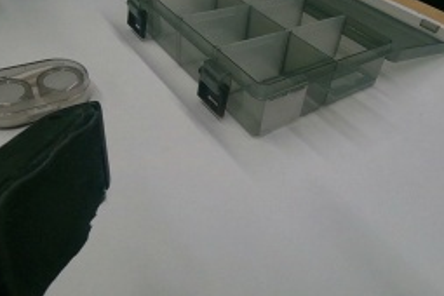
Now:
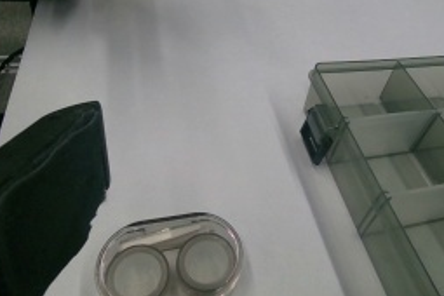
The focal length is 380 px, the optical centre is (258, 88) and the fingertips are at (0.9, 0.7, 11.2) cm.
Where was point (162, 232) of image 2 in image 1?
[21, 71]
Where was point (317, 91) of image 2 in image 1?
out of view
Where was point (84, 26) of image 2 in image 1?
out of view
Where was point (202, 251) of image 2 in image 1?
[56, 76]
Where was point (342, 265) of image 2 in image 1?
[168, 80]
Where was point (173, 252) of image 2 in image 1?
[32, 79]
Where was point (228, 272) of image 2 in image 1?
[78, 81]
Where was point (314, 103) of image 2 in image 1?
out of view
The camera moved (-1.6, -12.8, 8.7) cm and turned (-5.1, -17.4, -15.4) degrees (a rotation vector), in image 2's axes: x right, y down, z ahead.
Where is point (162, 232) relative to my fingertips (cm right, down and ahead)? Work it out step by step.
In image 1: (21, 71)
Lens distortion: small
Corrected for the turn = (21, 71) rotated by (5.1, 17.4, 15.4) degrees = (172, 0)
Parallax in y = 0 - 232 = -232 px
Pixels from centre = 0 - 88 = -88 px
Depth = (focal length * move down - pixels from centre * move ahead) / parallax = (380 * (-12.8) - (-88) * 8.7) / (-232) = (-4864 - (-765.6)) / (-232) = -4098.4 / (-232) = 17.7 cm
Right of the camera = (x - centre x) * depth / focal length = (162 - 258) * 17.7 / 380 = -4.5 cm
Down from the camera = (y - centre y) * depth / focal length = (232 - 88) * 17.7 / 380 = 6.7 cm
From the fingertips = (right, down, depth) - fingertips = (-4.5, 6.7, 17.7) - (0.9, 0.7, 11.2) = (-5.4, 6.0, 6.5) cm
Between the fingers? no
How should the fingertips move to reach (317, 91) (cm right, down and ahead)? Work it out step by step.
In image 1: out of view, so can't triangulate
Estimated depth ~ 23.5 cm
Right of the camera = (x - centre x) * depth / focal length = (317 - 258) * 23.5 / 380 = 3.6 cm
Down from the camera = (y - centre y) * depth / focal length = (91 - 88) * 23.5 / 380 = 0.2 cm
From the fingertips = (right, down, depth) - fingertips = (3.6, 0.2, 23.5) - (0.9, 0.7, 11.2) = (2.7, -0.5, 12.3) cm
Between the fingers? no
